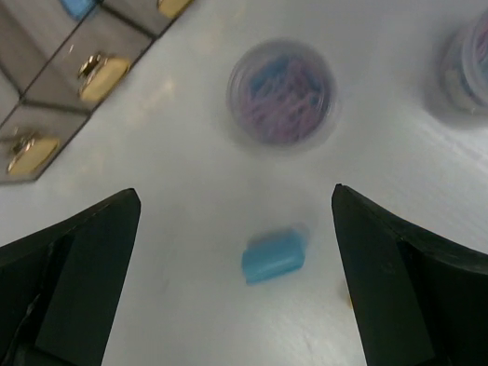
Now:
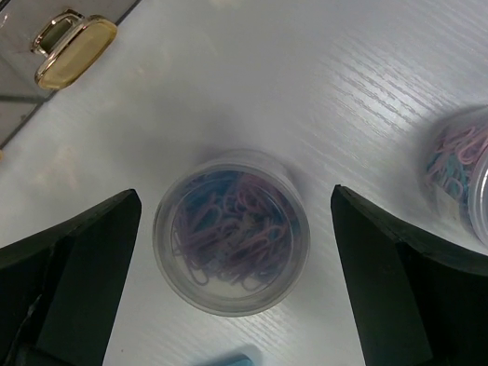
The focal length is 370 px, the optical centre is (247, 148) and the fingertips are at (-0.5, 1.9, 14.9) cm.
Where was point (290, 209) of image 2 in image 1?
[326, 82]
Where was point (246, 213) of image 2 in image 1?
[293, 90]
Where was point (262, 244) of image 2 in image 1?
[304, 109]
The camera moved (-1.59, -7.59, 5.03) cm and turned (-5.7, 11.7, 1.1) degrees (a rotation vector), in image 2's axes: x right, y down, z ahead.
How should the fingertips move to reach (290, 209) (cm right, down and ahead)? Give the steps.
Same point in image 1: (326, 82)
Lens distortion: small
Without the rotation = (326, 82) rotated by (5.7, -11.7, -1.1) degrees = (249, 44)
Disparity in y = 44 − 209 = -165 px
Pixels from centre = 44 − 148 = -104 px
Depth = (focal length × move down − pixels from centre × move ahead) / disparity = (370 × (-7.59) − (-104) × 5.03) / (-165) = (-2808.3 − (-523.12)) / (-165) = -2285.18 / (-165) = 13.8 cm
Right of the camera = (x − centre x) × depth / focal length = (290 − 247) × 13.8 / 370 = 1.6 cm
Down from the camera = (y − centre y) × depth / focal length = (209 − 148) × 13.8 / 370 = 2.3 cm
From the fingertips = (right, down, depth) − fingertips = (1.6, 2.3, 13.8) − (-0.5, 1.9, 14.9) = (2.1, 0.4, -1.1) cm
Between the fingers? maybe
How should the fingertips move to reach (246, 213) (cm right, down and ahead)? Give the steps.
Same point in image 1: (293, 90)
Lens distortion: small
Without the rotation = (293, 90) rotated by (5.7, -11.7, -1.1) degrees = (216, 52)
Disparity in y = 52 − 213 = -161 px
Pixels from centre = 52 − 148 = -96 px
Depth = (focal length × move down − pixels from centre × move ahead) / disparity = (370 × (-7.59) − (-96) × 5.03) / (-161) = (-2808.3 − (-482.88)) / (-161) = -2325.42 / (-161) = 14.4 cm
Right of the camera = (x − centre x) × depth / focal length = (246 − 247) × 14.4 / 370 = 0.0 cm
Down from the camera = (y − centre y) × depth / focal length = (213 − 148) × 14.4 / 370 = 2.5 cm
From the fingertips = (right, down, depth) − fingertips = (0.0, 2.5, 14.4) − (-0.5, 1.9, 14.9) = (0.5, 0.6, -0.5) cm
Between the fingers? yes
